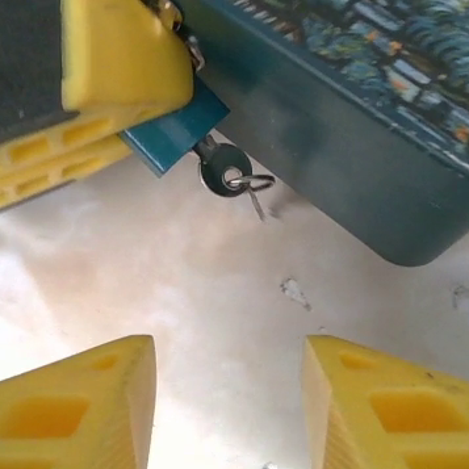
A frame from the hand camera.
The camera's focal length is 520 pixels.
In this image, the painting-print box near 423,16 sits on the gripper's right.
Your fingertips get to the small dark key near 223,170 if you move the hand 0cm left, 2cm up and 5cm forward.
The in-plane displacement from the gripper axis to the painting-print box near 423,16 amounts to 3cm right and 6cm up.
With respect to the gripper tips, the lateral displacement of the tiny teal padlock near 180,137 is 1cm left.
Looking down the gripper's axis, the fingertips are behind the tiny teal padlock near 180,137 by 4cm.
